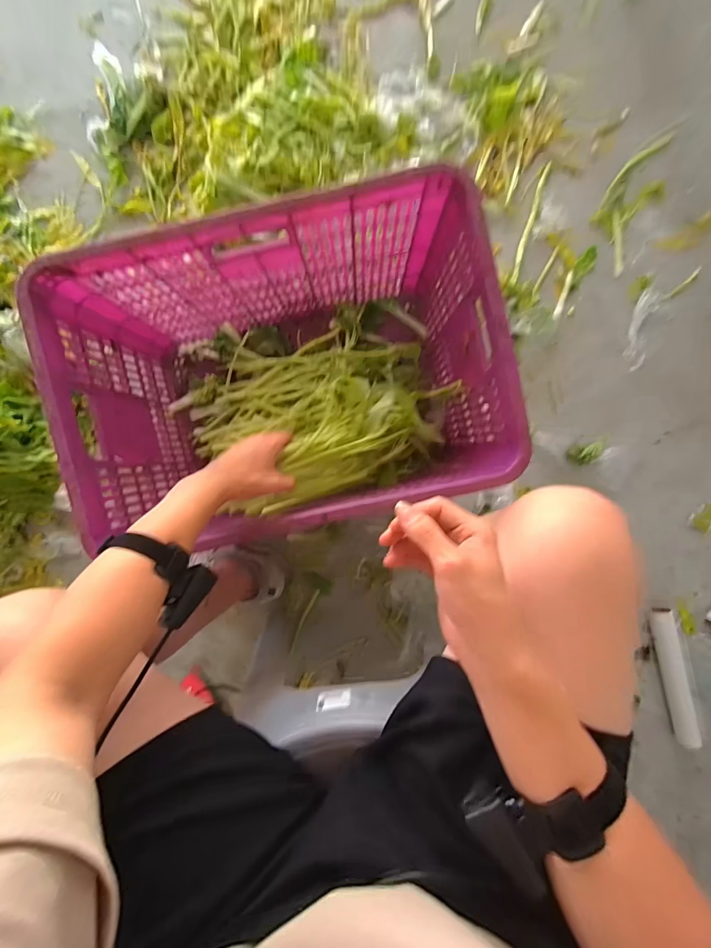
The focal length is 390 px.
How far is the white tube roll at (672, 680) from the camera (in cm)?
88.1
